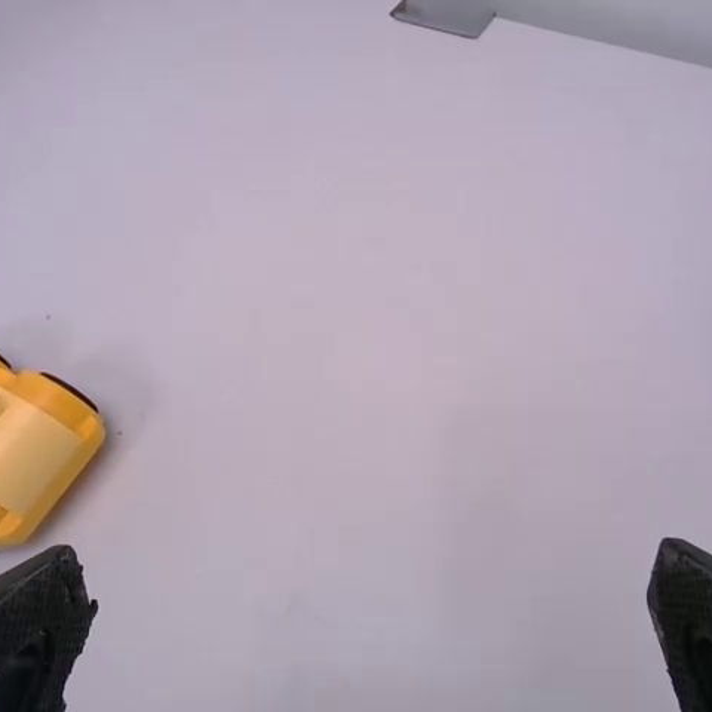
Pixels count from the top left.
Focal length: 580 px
1. gripper has to go right for the paler block located at x=11, y=459? (yes/no)
No.
2. Along the approach direction, how far is the paler block located at x=11, y=459 past the fingertips? Answer in centimeters.
8.6
